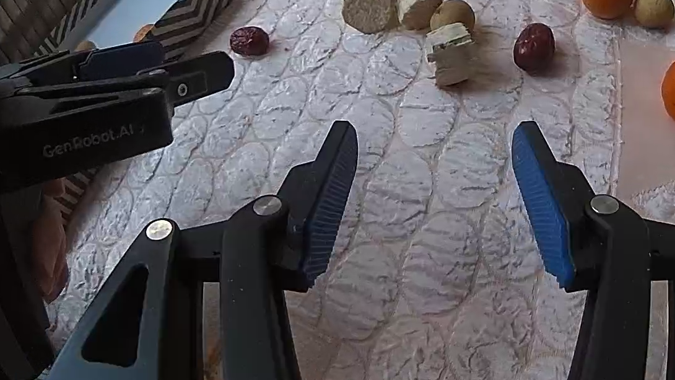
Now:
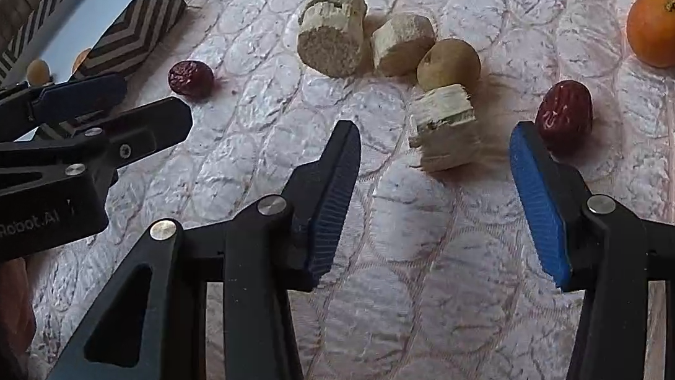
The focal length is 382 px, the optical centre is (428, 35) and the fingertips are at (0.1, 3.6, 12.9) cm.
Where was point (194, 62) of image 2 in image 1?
[254, 27]
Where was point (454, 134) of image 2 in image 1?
[458, 53]
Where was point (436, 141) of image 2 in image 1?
[445, 58]
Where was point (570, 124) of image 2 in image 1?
[536, 49]
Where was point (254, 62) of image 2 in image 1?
[302, 27]
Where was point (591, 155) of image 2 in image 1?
[555, 74]
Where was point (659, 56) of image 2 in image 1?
[605, 8]
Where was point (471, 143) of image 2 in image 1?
[469, 59]
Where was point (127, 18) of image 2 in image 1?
out of view
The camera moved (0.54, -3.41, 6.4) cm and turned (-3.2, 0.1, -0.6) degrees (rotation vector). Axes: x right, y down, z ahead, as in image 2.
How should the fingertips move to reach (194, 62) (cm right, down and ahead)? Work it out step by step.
Match in image 1: (254, 27)
Lens distortion: too large to triangulate
Depth ~ 17.3 cm
Right of the camera ~ -12.2 cm
Down from the camera ~ 1.4 cm
Offset = (right, down, depth) - fingertips = (-12.2, 1.4, 17.3) - (0.1, 3.6, 12.9) = (-12.3, -2.2, 4.4) cm
If I closed now, would that point be between the fingertips? no
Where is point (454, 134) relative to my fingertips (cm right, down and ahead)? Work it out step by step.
Match in image 1: (458, 53)
Lens distortion: small
Corrected for the turn = (458, 53) rotated by (3.2, -0.1, 0.6) degrees = (457, 32)
Disparity in y = 32 - 134 = -102 px
Pixels from centre = 32 - 35 = -3 px
Depth = (focal length * move down - pixels from centre * move ahead) / disparity = (382 * (-3.41) - (-3) * 6.4) / (-102) = (-1302.62 - (-19.2)) / (-102) = -1283.42 / (-102) = 12.6 cm
Right of the camera = (x - centre x) * depth / focal length = (454 - 428) * 12.6 / 382 = 0.9 cm
Down from the camera = (y - centre y) * depth / focal length = (134 - 35) * 12.6 / 382 = 3.3 cm
Offset = (right, down, depth) - fingertips = (0.9, 3.3, 12.6) - (0.1, 3.6, 12.9) = (0.8, -0.3, -0.3) cm
If I closed now, would that point be between the fingertips? yes
